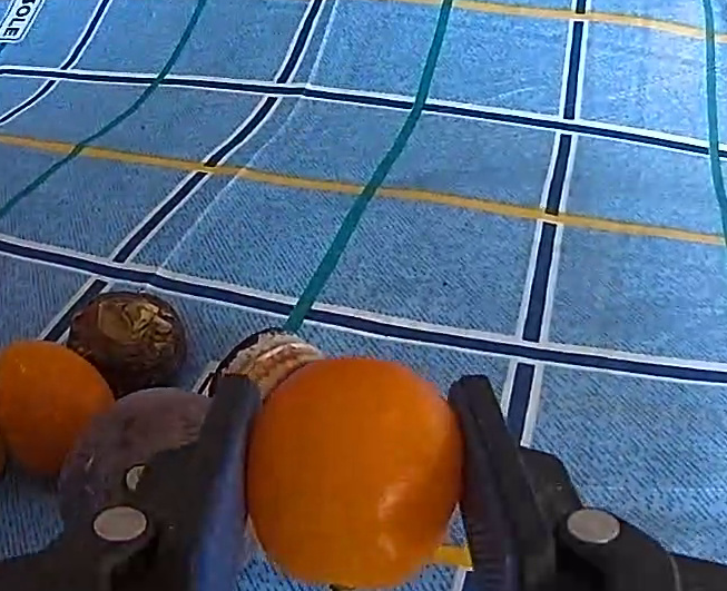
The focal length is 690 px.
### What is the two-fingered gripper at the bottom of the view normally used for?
It is used for grasping and picking up objects.

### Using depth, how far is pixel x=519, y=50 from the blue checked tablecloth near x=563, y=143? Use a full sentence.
The estimated distance from the blue checked tablecloth near x=563, y=143 to pixel x=519, y=50 is 0.070 m.

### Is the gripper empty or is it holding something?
Holding something

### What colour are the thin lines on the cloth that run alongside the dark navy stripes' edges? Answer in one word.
White

